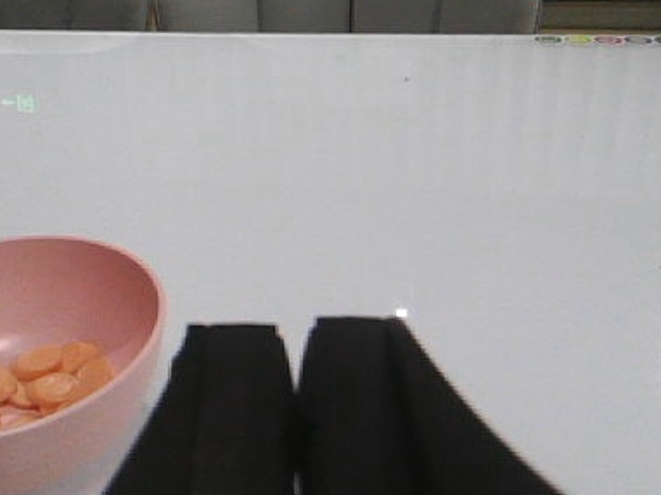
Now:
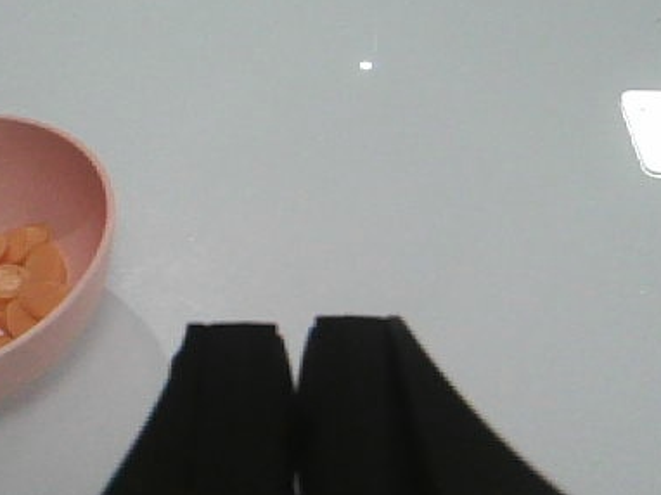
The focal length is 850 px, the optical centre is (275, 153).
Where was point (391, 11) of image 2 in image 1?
[421, 184]
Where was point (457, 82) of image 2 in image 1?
[483, 242]
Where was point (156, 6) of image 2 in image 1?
[206, 175]
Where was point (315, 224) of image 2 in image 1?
hidden
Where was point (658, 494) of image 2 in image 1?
out of view
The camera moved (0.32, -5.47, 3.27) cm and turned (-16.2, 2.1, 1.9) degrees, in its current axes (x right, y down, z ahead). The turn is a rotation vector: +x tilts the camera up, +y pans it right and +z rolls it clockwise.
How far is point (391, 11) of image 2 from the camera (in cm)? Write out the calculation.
In image 1: (421, 184)
Lens distortion: small
With the camera's turn undone = (421, 184) rotated by (16.2, -2.1, -1.9) degrees = (390, -65)
Parallax in y = -65 - 11 = -76 px
Pixels from centre = -65 - 153 = -218 px
Depth = (focal length * move down - pixels from centre * move ahead) / parallax = (850 * (-5.47) - (-218) * 3.27) / (-76) = (-4649.5 - (-712.86)) / (-76) = -3936.64 / (-76) = 51.8 cm
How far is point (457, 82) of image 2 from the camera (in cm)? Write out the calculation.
In image 1: (483, 242)
Lens distortion: small
With the camera's turn undone = (483, 242) rotated by (16.2, -2.1, -1.9) degrees = (451, -7)
Parallax in y = -7 - 82 = -89 px
Pixels from centre = -7 - 153 = -160 px
Depth = (focal length * move down - pixels from centre * move ahead) / parallax = (850 * (-5.47) - (-160) * 3.27) / (-89) = (-4649.5 - (-523.2)) / (-89) = -4126.3 / (-89) = 46.4 cm
